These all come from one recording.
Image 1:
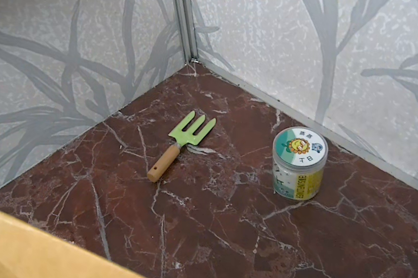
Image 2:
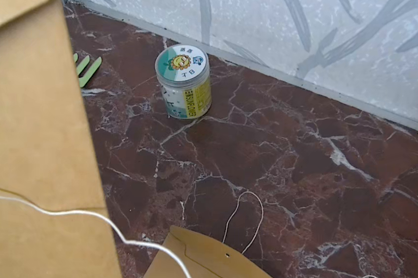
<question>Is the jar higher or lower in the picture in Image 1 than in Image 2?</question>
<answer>lower</answer>
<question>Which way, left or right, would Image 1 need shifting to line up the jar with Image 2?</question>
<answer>left</answer>
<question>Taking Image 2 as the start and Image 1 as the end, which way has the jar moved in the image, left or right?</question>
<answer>right</answer>
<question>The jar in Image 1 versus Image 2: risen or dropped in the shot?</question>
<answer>dropped</answer>
